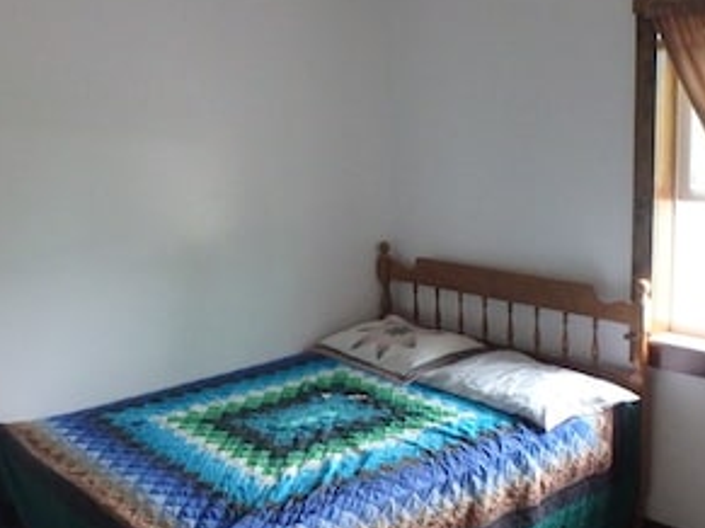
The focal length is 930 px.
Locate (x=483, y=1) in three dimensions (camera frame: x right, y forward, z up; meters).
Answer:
(0.52, 3.88, 1.07)

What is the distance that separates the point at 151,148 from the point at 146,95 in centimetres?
21

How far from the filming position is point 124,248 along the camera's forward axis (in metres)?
3.59

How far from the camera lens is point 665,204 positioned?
346cm

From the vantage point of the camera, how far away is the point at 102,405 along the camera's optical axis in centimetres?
357

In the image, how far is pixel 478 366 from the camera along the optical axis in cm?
365

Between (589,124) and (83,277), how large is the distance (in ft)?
6.56

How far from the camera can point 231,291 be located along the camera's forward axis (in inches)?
156

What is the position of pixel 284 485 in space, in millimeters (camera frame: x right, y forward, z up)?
(-209, 2801, -677)

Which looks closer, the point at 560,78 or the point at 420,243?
the point at 560,78

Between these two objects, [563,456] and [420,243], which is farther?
[420,243]

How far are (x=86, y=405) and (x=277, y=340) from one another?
37.5 inches

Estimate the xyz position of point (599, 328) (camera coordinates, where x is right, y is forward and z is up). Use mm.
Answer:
(940, 3662, -250)

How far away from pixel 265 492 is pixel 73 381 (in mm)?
1144

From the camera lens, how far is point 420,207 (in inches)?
171

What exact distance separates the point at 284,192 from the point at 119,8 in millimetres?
1069

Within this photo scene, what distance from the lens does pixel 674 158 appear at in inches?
136

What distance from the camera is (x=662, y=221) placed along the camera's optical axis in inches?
137

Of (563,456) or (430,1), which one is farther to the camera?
(430,1)

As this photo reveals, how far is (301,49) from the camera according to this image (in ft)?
13.3

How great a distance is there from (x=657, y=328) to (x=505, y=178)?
0.87m
